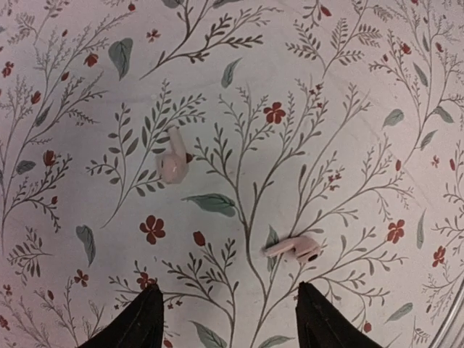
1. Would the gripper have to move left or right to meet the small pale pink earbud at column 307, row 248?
right
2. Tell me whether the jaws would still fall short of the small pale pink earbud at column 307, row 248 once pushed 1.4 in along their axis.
yes
